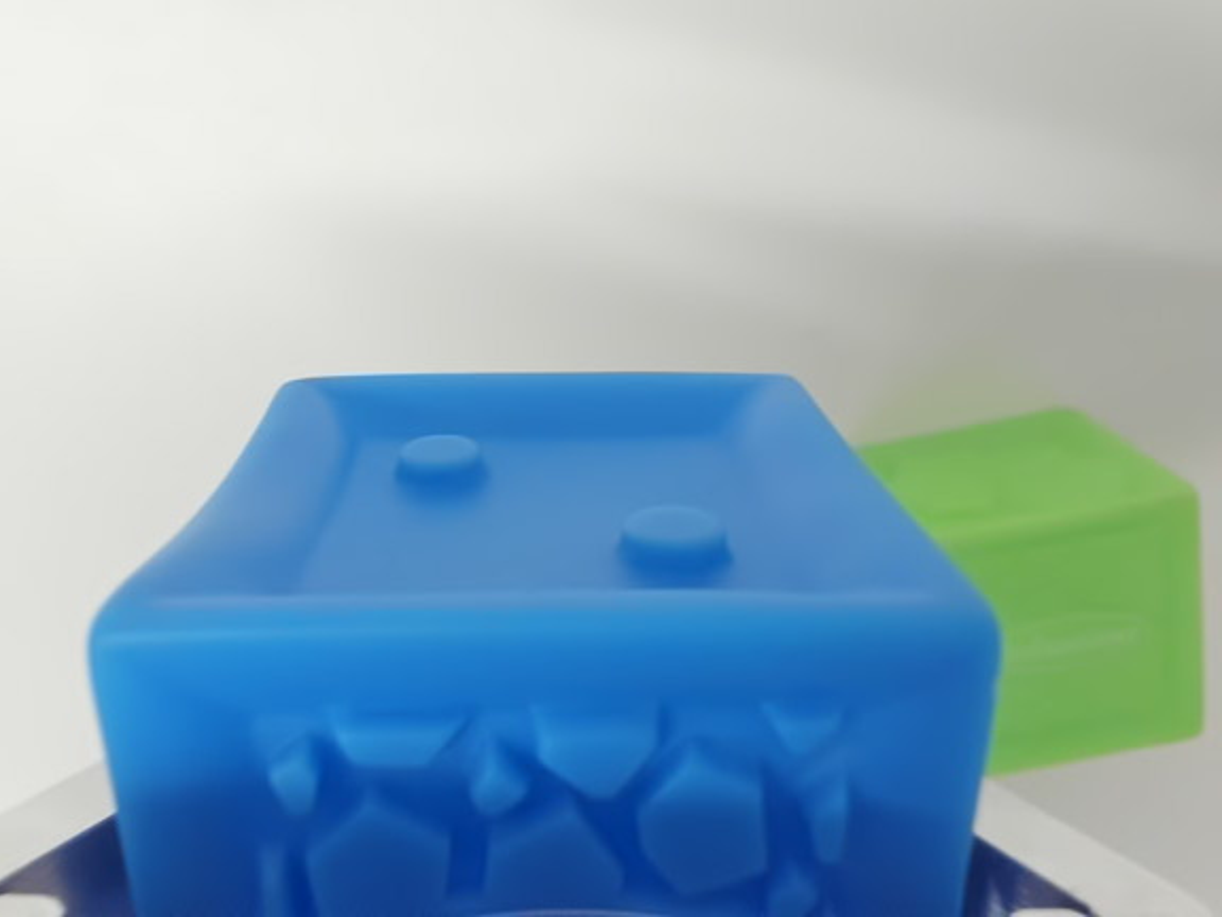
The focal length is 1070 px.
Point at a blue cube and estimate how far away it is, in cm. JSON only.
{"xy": [493, 642], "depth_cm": 6.7}
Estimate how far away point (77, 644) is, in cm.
26.5
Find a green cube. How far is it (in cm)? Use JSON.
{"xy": [1068, 525], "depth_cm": 20.1}
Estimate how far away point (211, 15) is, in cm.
22.4
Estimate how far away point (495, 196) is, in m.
0.234
